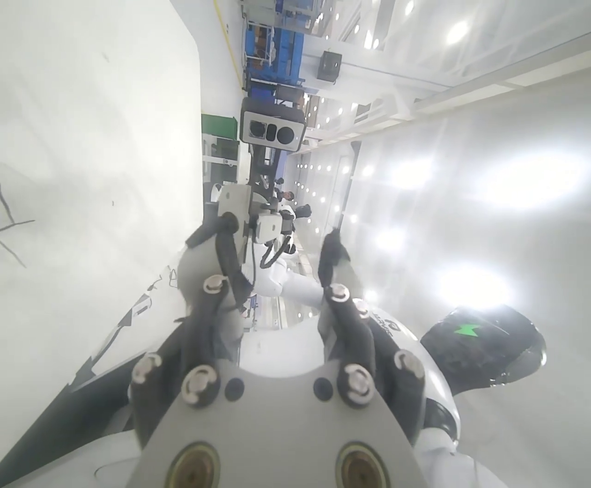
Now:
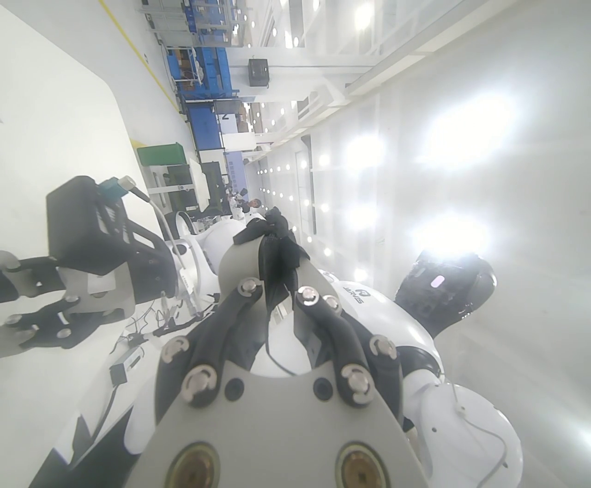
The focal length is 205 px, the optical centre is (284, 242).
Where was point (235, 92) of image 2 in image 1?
[300, 81]
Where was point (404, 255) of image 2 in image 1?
[423, 290]
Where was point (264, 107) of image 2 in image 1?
[323, 102]
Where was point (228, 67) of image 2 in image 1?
[301, 55]
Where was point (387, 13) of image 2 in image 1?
[486, 34]
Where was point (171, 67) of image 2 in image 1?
[246, 42]
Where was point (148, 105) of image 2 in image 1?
[215, 74]
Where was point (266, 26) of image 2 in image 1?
[350, 20]
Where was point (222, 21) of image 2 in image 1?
[309, 7]
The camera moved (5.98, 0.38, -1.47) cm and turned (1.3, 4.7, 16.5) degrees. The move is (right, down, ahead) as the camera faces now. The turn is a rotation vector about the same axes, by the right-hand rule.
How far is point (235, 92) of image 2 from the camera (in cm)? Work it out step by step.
Same point in image 1: (300, 81)
Lens distortion: small
Without the rotation = (300, 81) rotated by (-1.3, -4.7, -16.5) degrees = (238, 92)
Parallax in x = 238 − 235 = 3 px, too small to triangulate
Estimated depth ≈ 407.4 cm
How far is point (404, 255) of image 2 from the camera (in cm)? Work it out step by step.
Same point in image 1: (423, 290)
Lens distortion: small
Without the rotation = (423, 290) rotated by (-1.3, -4.7, -16.5) degrees = (408, 255)
Parallax in x = 408 − 404 = 4 px, too small to triangulate
Estimated depth ≈ 335.2 cm
